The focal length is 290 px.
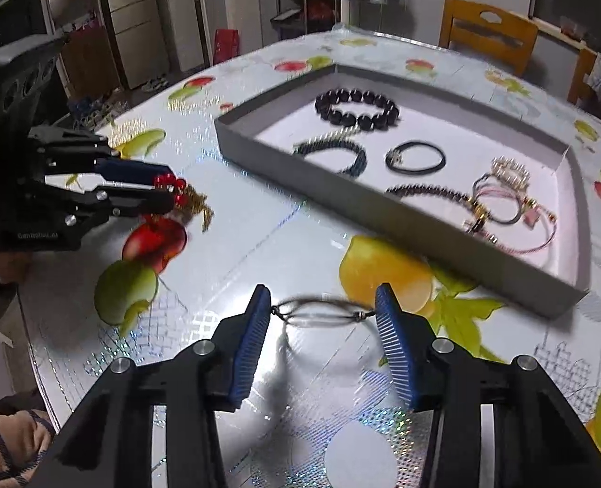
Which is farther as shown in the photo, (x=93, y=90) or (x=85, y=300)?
(x=93, y=90)

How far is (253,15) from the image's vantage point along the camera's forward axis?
187.2 centimetres

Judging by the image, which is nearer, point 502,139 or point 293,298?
point 293,298

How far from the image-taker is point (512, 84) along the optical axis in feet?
1.23

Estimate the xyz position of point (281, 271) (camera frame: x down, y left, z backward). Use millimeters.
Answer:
(16, 11, -169)

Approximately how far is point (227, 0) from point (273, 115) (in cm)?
229.6

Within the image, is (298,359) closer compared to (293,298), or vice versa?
(298,359)

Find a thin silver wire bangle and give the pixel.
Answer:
(324, 312)

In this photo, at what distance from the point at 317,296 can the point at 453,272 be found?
0.08 meters

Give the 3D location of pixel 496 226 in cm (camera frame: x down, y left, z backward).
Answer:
(-1.0, -14.0, -17.3)

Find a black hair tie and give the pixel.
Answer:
(415, 158)

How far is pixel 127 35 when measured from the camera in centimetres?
209.8

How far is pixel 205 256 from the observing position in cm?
17.8

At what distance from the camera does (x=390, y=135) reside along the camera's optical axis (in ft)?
0.82

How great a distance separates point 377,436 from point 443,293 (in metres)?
0.09

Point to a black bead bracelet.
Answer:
(357,107)

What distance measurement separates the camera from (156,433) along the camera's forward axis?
0.364 feet

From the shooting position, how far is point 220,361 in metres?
0.08

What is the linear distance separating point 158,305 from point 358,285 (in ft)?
0.39

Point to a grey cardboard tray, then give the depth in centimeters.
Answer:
(277, 159), 19.2 centimeters

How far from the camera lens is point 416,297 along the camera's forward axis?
0.497ft
